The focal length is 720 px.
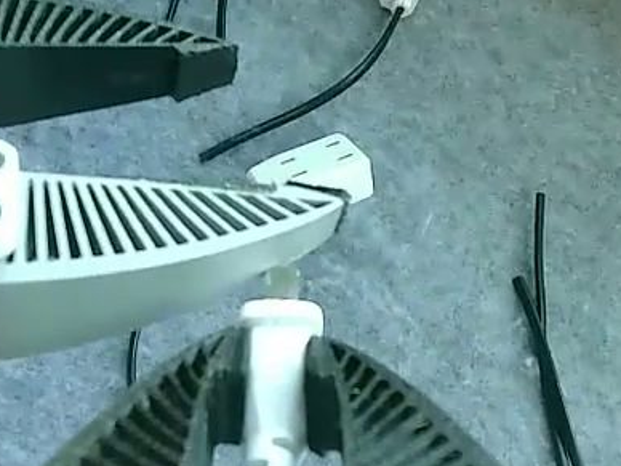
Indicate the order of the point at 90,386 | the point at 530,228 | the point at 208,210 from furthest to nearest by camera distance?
the point at 530,228 > the point at 90,386 > the point at 208,210

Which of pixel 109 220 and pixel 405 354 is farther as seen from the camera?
pixel 405 354

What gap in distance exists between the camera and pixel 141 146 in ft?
1.045

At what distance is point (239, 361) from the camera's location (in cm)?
12.0

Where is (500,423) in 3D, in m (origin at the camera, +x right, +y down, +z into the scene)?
(0.081, 0.081, 0.311)

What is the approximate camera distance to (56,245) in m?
0.113

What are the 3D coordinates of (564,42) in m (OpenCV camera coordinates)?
(0.137, -0.103, 0.383)

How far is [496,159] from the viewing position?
0.351 metres

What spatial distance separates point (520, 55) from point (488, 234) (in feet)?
0.344

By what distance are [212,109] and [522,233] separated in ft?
0.515

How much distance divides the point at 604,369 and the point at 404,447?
0.263 meters

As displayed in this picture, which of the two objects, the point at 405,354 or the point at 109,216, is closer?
the point at 109,216

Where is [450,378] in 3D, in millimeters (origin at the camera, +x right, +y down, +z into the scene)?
(60, 63, 313)

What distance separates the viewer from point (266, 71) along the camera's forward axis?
1.122ft

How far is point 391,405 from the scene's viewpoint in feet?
0.344

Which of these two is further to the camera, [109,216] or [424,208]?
[424,208]

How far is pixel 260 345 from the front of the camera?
12.5cm

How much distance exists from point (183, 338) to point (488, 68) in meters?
0.206

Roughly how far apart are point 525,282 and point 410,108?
0.328ft

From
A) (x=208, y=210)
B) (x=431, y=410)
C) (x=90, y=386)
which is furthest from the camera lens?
(x=90, y=386)

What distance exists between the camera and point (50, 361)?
285 millimetres

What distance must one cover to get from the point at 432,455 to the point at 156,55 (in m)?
0.092

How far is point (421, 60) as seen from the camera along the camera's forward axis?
0.361 metres
